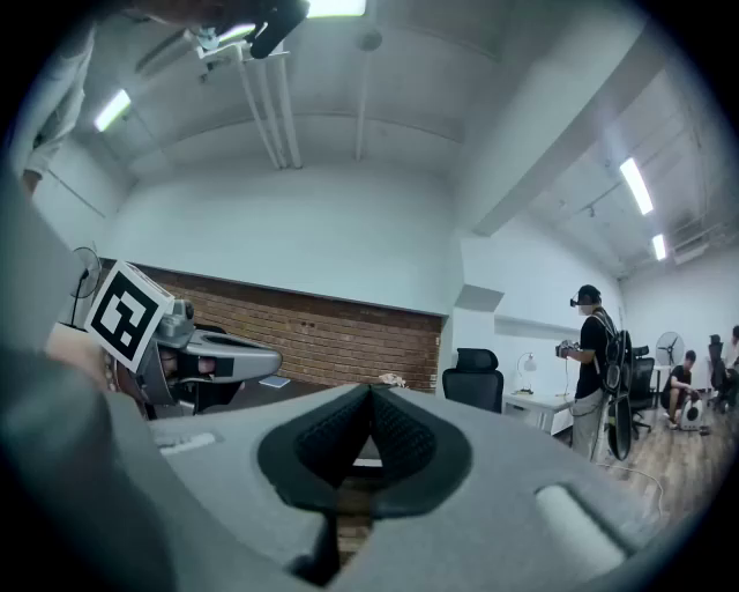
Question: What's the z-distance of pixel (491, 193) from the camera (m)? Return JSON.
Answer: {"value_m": 1.06}

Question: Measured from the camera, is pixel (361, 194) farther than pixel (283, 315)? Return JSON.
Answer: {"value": true}

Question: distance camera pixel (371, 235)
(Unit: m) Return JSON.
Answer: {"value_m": 1.45}

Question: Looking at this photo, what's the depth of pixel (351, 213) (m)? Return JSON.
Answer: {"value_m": 1.49}

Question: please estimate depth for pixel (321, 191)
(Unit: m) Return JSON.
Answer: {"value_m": 1.52}

